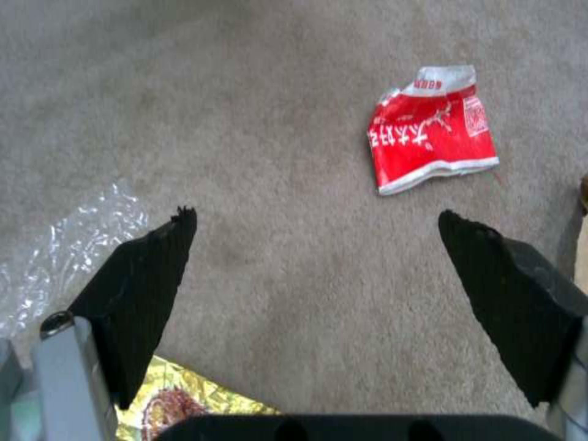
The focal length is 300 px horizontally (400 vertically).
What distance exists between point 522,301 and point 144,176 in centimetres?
28.1

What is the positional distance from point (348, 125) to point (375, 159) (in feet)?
0.18

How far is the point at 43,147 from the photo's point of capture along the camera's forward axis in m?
0.27

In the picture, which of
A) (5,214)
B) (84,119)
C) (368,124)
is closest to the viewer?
(5,214)

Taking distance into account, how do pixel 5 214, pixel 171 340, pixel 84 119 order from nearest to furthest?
pixel 171 340, pixel 5 214, pixel 84 119

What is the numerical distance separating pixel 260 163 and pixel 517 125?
1.141 ft

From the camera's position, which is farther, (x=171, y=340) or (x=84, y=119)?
(x=84, y=119)

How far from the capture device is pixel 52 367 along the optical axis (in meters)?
0.06

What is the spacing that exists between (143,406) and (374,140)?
265 millimetres

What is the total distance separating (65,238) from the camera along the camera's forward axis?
0.24m

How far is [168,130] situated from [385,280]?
0.24 metres

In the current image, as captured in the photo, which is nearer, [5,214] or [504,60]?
[5,214]

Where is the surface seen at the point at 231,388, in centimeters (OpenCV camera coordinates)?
(-4.4, 8.8, 21.0)

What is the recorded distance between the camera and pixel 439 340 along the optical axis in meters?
0.25

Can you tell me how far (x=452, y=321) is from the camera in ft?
0.84

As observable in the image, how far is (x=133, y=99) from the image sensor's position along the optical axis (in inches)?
12.24

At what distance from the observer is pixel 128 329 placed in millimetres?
78

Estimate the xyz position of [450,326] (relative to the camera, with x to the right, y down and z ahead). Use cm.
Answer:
(13.4, 6.7, 25.5)

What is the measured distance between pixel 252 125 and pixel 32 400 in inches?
10.94

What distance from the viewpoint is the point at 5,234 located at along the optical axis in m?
0.23

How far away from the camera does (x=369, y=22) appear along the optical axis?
1.470 ft

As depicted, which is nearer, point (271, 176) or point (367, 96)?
point (271, 176)

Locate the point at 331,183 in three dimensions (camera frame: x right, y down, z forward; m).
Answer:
(0.038, -0.029, 0.303)
